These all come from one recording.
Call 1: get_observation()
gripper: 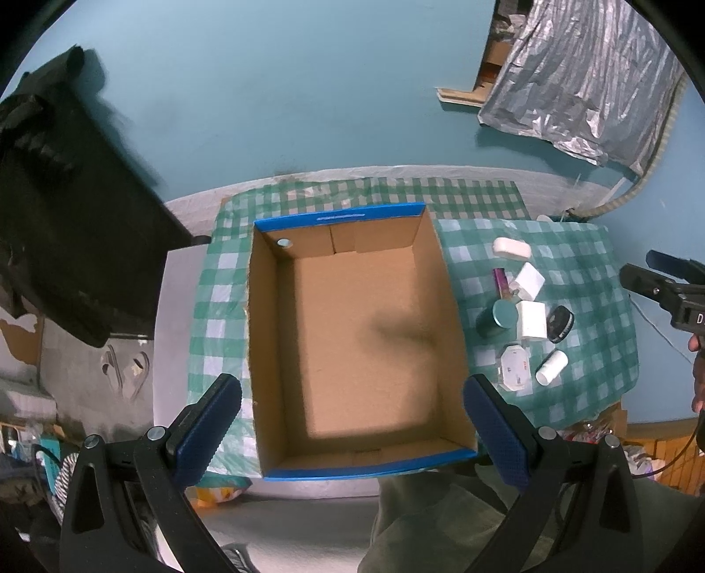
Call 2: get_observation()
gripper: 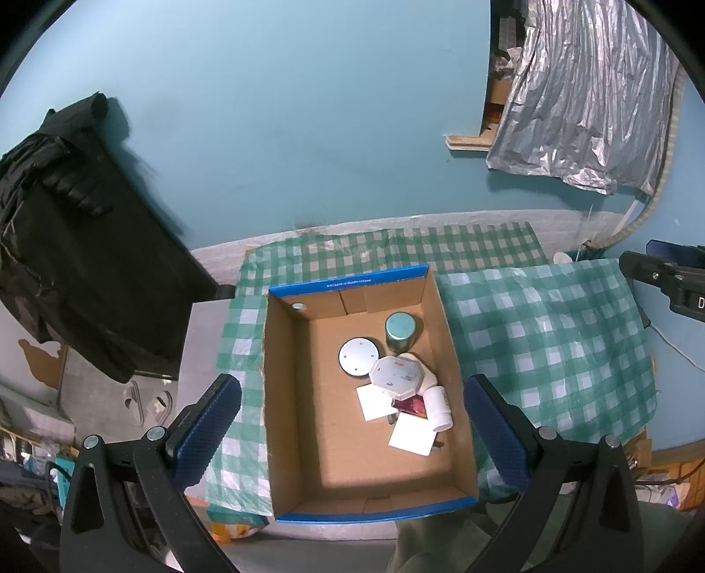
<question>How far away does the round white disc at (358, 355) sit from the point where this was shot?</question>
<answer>391 mm.</answer>
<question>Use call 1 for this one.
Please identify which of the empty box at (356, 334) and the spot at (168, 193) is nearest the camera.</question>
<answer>The empty box at (356, 334).</answer>
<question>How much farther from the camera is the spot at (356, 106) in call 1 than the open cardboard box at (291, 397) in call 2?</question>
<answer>241 mm.</answer>
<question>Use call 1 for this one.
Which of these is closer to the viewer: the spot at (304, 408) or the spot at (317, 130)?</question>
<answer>The spot at (304, 408).</answer>
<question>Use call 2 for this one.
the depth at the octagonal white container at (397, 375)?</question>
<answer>345 mm.</answer>
